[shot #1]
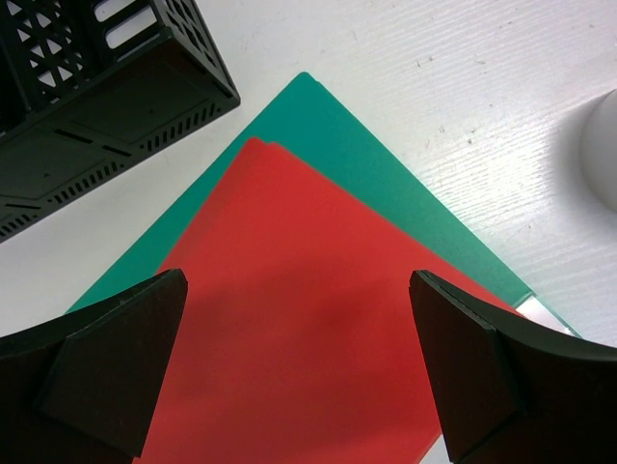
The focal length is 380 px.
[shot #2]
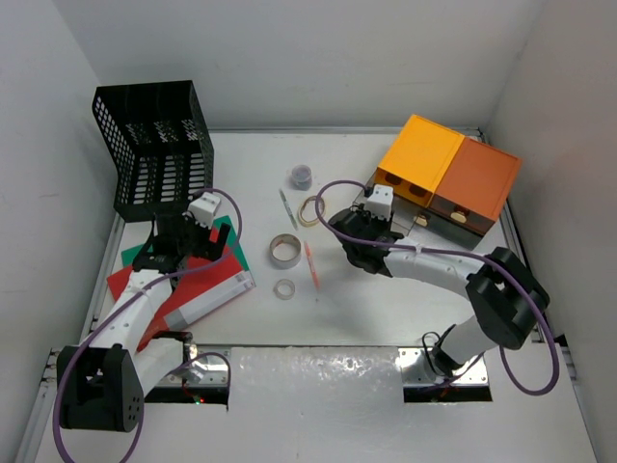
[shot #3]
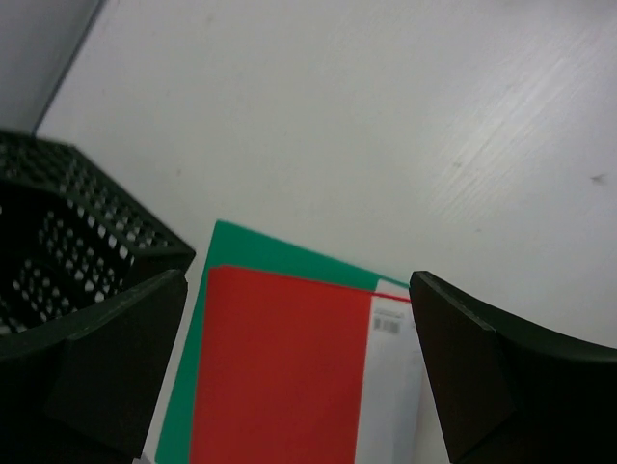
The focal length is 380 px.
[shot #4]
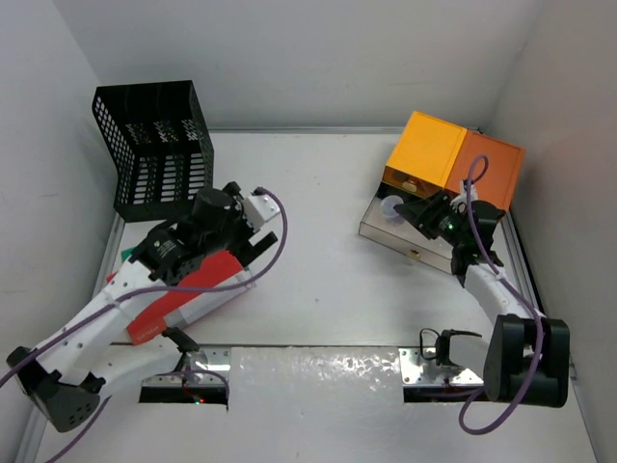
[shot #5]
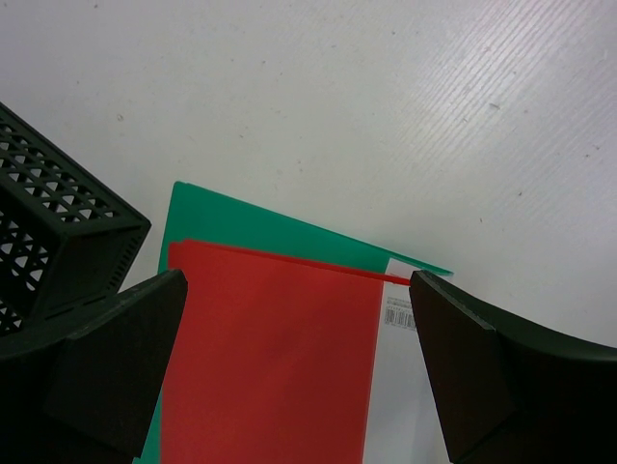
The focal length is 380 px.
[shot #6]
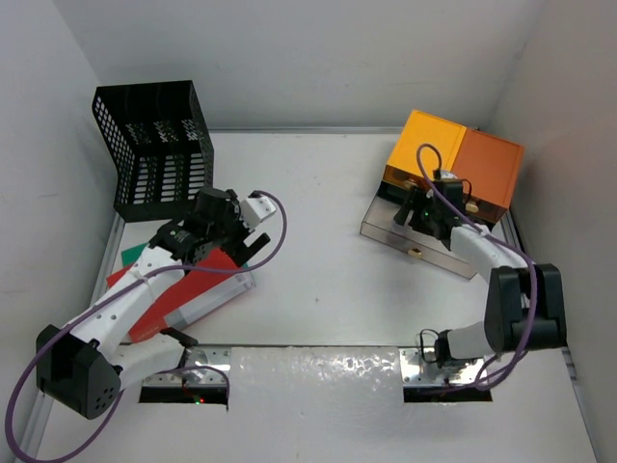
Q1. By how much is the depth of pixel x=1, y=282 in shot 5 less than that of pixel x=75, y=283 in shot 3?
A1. 19.1 centimeters.

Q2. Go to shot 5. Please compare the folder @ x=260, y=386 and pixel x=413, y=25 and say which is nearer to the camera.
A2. Pixel x=413, y=25.

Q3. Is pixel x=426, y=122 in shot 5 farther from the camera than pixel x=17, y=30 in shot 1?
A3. Yes.

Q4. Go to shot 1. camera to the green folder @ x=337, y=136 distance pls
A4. 24.6 centimeters.

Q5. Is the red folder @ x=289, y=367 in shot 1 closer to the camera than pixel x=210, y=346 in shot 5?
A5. Yes.

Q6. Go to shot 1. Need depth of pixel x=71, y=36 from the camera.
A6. 27.2 centimeters.

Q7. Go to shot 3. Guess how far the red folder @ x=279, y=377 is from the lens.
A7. 38.5 centimeters.

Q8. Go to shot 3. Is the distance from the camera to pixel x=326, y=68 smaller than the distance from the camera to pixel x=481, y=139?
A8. No.

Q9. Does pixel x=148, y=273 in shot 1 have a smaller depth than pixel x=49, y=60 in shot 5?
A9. Yes.

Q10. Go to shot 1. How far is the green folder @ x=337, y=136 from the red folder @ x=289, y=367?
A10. 15.0 centimeters.

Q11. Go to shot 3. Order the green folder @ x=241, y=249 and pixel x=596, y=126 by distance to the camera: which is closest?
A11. Pixel x=596, y=126.

